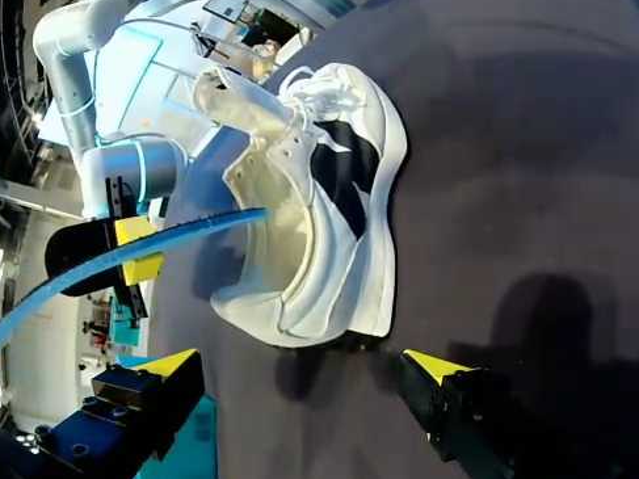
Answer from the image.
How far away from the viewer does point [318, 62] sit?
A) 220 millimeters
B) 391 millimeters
B
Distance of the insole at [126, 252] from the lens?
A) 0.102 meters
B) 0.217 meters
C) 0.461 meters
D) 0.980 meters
A
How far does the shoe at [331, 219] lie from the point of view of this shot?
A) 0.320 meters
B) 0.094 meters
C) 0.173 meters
C
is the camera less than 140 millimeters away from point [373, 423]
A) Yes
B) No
B
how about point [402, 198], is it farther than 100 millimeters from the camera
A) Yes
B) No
A
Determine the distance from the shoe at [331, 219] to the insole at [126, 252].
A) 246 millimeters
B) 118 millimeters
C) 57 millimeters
B
